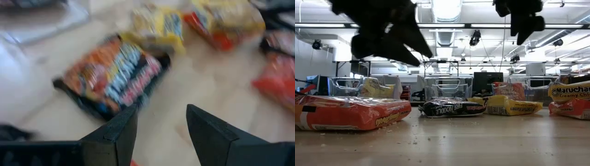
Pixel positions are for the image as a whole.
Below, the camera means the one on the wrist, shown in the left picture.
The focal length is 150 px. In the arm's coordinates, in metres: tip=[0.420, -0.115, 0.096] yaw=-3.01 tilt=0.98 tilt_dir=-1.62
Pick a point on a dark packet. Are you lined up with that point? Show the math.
Dark packet: at (113, 75)
Going straight down, the gripper lands at: (137, 142)
Offset right in the image ≈ -0.042 m
Offset up in the image ≈ 0.076 m
Image right, in the arm's axes = (cos(yaw), sin(yaw)) = (cos(-3.01), sin(-3.01)) = (-0.991, -0.131)
Image up, in the arm's axes = (-sin(yaw), cos(yaw)) = (0.131, -0.991)
Move = offset right · image right + offset up · image up = -0.042 · (-0.991, -0.131) + 0.076 · (0.131, -0.991) = (0.052, -0.070) m
New position = tip + move = (0.420, -0.115) + (0.052, -0.070) = (0.472, -0.185) m
Length of the move = √(0.052² + (-0.070)²) = 0.087 m
Lined up (within 0.02 m)? 0.087 ≥ 0.02, so no
